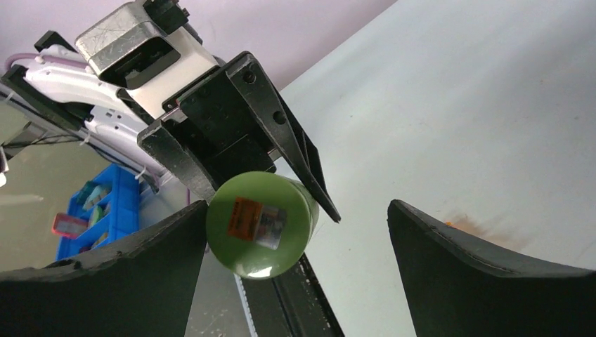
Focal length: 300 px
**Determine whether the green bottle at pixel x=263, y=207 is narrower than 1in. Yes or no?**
No.

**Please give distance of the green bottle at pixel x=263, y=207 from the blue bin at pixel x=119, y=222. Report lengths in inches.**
29.9in.

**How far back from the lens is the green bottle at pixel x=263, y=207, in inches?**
5.4in.

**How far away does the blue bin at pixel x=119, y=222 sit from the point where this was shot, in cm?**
74.7cm.

